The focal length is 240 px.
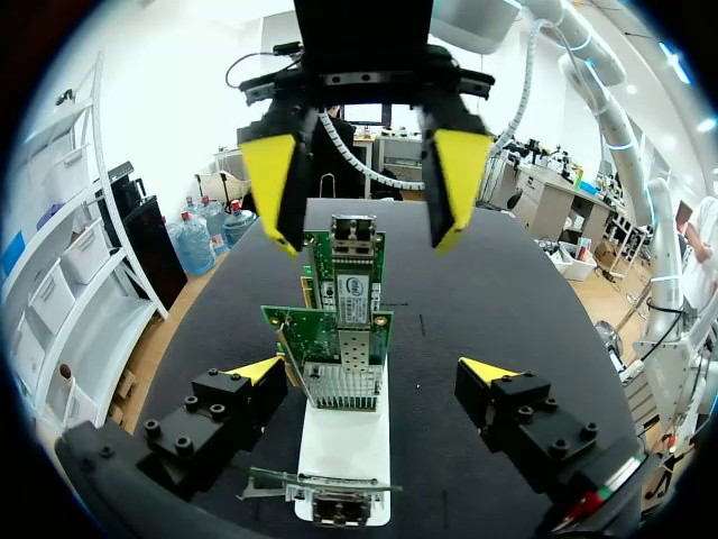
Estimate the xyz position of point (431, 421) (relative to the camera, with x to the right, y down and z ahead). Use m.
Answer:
(0.060, 0.145, 0.195)

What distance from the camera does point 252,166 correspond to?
0.299ft

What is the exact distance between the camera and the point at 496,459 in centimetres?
15.2

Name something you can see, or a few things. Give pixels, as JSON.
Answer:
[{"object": "network port", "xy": [350, 230]}]

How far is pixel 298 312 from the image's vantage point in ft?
0.372

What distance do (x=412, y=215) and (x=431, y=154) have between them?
465 millimetres

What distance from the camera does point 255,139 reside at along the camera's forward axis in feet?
0.300

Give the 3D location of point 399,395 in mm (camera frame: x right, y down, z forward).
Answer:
(31, 124, 218)

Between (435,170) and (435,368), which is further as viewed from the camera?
(435,368)

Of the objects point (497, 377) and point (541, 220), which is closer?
point (497, 377)

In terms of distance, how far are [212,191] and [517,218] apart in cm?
267.5

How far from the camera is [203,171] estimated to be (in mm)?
1887

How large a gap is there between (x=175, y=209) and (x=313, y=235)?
231.5cm

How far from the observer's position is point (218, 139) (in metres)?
1.984

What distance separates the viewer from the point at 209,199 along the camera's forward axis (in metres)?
1.689

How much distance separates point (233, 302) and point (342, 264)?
0.948 feet

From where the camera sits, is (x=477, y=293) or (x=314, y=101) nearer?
(x=314, y=101)

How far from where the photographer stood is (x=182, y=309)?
1.208 metres
